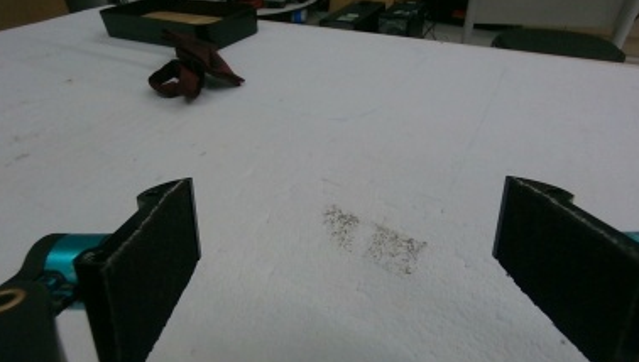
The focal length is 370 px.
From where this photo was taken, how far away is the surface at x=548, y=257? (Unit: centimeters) Close to 8.4 centimeters.
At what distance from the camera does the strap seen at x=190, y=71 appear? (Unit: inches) It's about 11.7 inches away.
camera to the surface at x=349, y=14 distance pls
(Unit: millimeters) Approximately 1654 millimeters.
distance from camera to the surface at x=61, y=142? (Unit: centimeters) Close to 25.8 centimeters.
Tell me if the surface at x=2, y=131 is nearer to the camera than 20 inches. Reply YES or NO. YES
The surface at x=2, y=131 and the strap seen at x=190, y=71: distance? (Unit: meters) About 0.151 meters.
